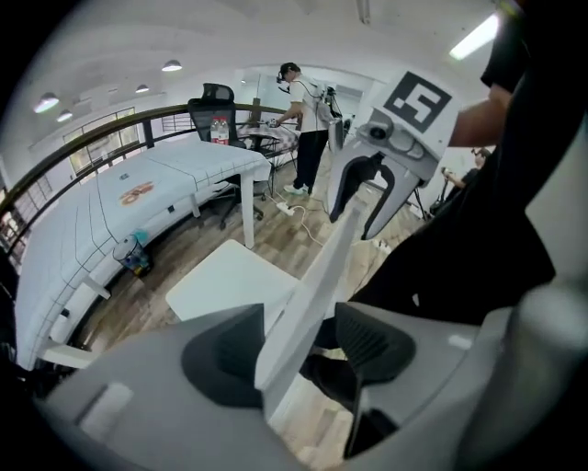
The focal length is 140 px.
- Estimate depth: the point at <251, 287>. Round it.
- 20 inches.
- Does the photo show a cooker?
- no
